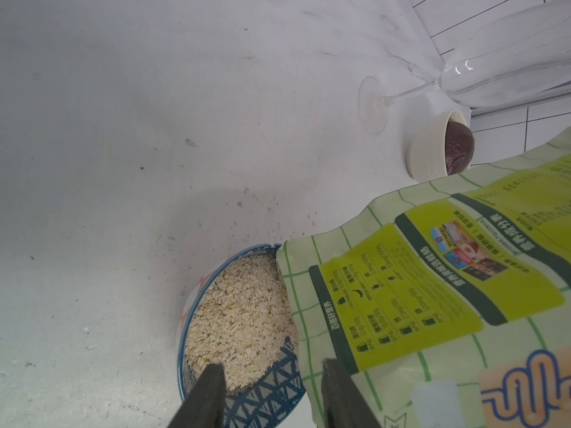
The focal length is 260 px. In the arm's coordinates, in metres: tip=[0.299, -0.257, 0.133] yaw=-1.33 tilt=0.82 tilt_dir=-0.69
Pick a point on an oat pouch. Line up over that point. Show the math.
Oat pouch: pixel (445, 292)
Spot straight below the gripper: (151, 297)
Offset right in the image ~ 0.097 m
Offset up in the image ~ 0.015 m
Image right, in the arm's axes = (cos(yaw), sin(yaw)) = (cos(-1.33), sin(-1.33)) = (0.238, -0.971)
Image up, in the arm's axes = (-sin(yaw), cos(yaw)) = (0.971, 0.238)
Move = offset right * image right + offset up * image up = 0.097 * (0.238, -0.971) + 0.015 * (0.971, 0.238) = (0.038, -0.091) m
Goal = tip + move = (0.299, -0.257) + (0.038, -0.091) = (0.337, -0.348) m
Length of the move = sqrt(0.038**2 + (-0.091)**2) = 0.099 m
Lined up to begin with (within 0.02 m)? 0.099 >= 0.02, so no
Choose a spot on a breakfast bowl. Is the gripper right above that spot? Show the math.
Breakfast bowl: pixel (265, 402)
Spot straight below the gripper: (151, 297)
Offset right in the image ~ 0.064 m
Offset up in the image ~ -0.074 m
Image right, in the arm's axes = (cos(yaw), sin(yaw)) = (cos(-1.33), sin(-1.33)) = (0.238, -0.971)
Image up, in the arm's axes = (-sin(yaw), cos(yaw)) = (0.971, 0.238)
Move = offset right * image right + offset up * image up = 0.064 * (0.238, -0.971) + (-0.074) * (0.971, 0.238) = (-0.057, -0.080) m
Goal = tip + move = (0.299, -0.257) + (-0.057, -0.080) = (0.242, -0.337) m
Length of the move = sqrt((-0.057)**2 + (-0.080)**2) = 0.098 m
Lined up (within 0.02 m)? 0.098 >= 0.02, so no
